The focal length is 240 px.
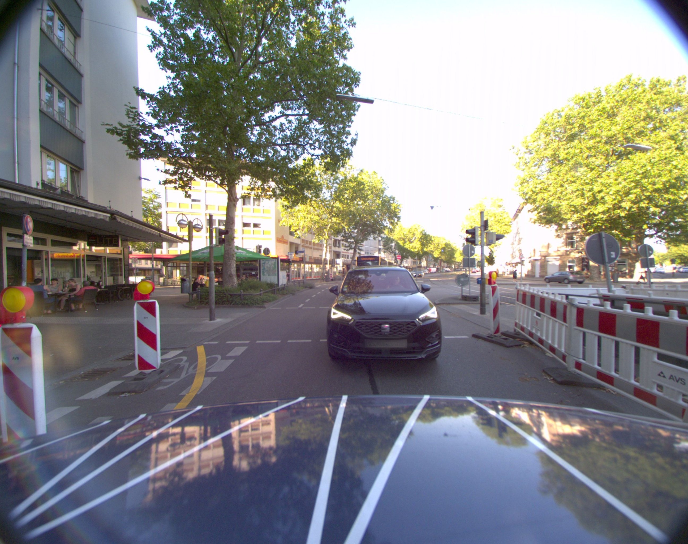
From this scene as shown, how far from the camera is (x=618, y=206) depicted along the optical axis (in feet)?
77.4

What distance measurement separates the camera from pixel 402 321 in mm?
3432

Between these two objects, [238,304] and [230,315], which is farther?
[238,304]

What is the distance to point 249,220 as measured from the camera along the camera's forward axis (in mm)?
31221

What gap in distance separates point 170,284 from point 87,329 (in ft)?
82.6

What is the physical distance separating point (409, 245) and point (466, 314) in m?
65.6

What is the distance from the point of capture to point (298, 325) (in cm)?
752

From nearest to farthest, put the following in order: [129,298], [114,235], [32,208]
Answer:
[32,208] → [114,235] → [129,298]

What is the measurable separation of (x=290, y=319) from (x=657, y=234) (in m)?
50.4

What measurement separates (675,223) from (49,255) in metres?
54.3

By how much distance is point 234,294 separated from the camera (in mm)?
10769

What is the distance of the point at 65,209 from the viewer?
712cm

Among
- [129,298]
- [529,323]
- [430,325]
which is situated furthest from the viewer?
[129,298]

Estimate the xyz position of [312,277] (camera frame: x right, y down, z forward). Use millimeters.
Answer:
(-6223, 508, 45576)

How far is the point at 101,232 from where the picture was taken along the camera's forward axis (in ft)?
38.2

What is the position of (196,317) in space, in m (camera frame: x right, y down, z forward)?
(-5.51, 1.56, 8.95)

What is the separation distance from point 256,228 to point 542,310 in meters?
32.0

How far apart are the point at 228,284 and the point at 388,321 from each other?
10446mm

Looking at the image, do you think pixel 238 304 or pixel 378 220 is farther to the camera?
pixel 378 220

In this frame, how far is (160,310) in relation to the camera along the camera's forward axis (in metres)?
10.3

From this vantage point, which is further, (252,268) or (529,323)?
(252,268)

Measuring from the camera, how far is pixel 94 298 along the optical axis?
9.32m

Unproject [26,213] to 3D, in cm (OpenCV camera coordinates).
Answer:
(-1005, -194, 761)
